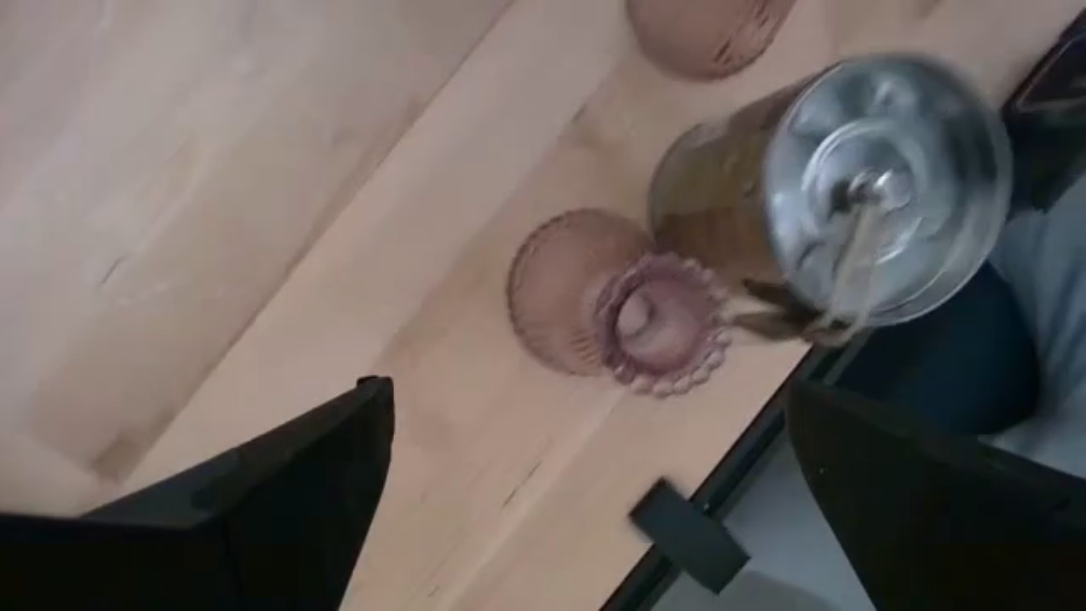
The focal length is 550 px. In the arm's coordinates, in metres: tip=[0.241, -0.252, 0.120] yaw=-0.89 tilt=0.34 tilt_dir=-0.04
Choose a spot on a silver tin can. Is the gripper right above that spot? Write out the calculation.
Silver tin can: at (832, 194)
Spot straight below the gripper: (504, 329)
Gap right in the image ≈ 0.078 m
Gap up in the image ≈ 0.047 m
Image right, in the arm's axes = (cos(yaw), sin(yaw)) = (cos(-0.89), sin(-0.89)) = (0.629, -0.777)
Image up, in the arm's axes = (-sin(yaw), cos(yaw)) = (0.777, 0.629)
Move = gap right × image right + gap up × image up = 0.078 × (0.629, -0.777) + 0.047 × (0.777, 0.629) = (0.086, -0.031) m
Target = tip + move = (0.241, -0.252) + (0.086, -0.031) = (0.327, -0.283) m
Distance to move = √(0.086² + (-0.031)²) = 0.091 m
Lined up (within 0.02 m)? 0.091 ≥ 0.02, so no
